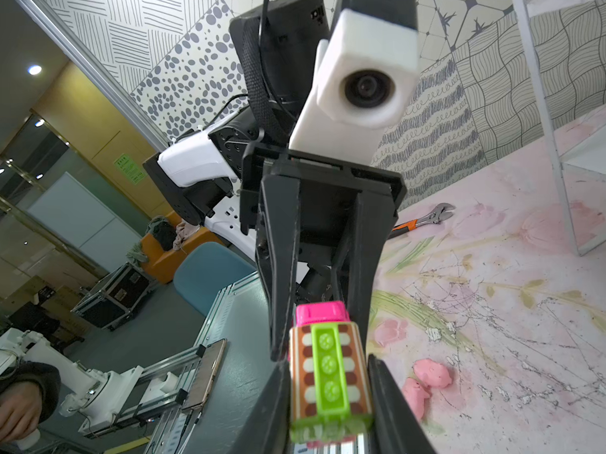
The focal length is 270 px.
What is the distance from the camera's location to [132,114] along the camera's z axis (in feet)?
2.265

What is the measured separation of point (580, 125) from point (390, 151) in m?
0.394

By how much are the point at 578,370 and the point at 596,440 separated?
2.57 inches

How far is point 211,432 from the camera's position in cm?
59.6

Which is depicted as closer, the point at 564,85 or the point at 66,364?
the point at 564,85

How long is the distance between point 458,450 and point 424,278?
260 millimetres

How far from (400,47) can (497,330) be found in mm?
425

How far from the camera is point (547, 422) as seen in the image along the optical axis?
0.278 meters

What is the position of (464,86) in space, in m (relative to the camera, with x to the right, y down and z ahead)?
(0.367, -0.296, 0.572)

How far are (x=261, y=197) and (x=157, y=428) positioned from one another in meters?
0.830

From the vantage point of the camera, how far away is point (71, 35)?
2.056 feet

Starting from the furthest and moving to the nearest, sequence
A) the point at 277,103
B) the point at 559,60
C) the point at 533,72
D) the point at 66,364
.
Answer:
the point at 66,364
the point at 559,60
the point at 533,72
the point at 277,103

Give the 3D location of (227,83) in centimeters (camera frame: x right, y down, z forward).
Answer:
(-17.1, -30.9, 63.4)

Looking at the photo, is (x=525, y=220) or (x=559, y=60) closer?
(x=525, y=220)

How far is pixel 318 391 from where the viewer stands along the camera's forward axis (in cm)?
7.9

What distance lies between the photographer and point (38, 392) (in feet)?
2.386

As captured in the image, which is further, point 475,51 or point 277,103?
point 475,51

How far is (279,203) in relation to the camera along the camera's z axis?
13.5 centimetres

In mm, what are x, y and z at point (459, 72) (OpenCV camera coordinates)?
(348, -319, 559)

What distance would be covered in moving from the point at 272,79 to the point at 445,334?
1.394 feet

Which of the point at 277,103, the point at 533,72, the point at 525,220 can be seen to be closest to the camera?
the point at 277,103

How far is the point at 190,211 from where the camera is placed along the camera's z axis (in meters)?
0.459

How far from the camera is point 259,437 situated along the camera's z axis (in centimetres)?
6.5
